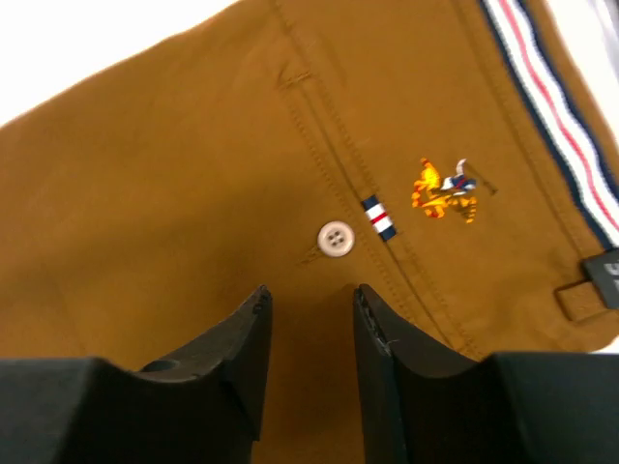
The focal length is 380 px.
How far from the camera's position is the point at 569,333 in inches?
5.92

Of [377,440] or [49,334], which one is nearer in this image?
[377,440]

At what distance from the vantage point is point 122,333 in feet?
0.527

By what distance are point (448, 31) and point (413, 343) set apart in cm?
12.4

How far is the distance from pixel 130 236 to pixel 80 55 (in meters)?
0.078

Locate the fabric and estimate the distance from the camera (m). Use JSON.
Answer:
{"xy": [174, 193], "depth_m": 0.155}

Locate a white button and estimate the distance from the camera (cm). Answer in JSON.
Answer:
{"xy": [336, 237], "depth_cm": 15.5}

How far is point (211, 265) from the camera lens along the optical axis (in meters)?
0.157

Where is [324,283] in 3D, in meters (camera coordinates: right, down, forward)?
(0.006, 0.019, 0.156)

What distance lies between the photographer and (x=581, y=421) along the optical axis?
0.030 m

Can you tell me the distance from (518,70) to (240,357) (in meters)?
0.148

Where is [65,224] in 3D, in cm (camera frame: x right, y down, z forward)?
(-10.1, -0.5, 15.7)

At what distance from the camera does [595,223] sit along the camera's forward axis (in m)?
0.149

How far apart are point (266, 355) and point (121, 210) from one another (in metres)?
0.085

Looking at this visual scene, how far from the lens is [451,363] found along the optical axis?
0.238ft

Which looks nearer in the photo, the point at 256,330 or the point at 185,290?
the point at 256,330

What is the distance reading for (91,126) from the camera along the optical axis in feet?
0.506

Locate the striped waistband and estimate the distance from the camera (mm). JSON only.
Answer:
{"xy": [552, 106], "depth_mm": 148}

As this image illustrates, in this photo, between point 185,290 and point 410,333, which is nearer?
point 410,333

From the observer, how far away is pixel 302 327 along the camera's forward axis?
15.8 centimetres
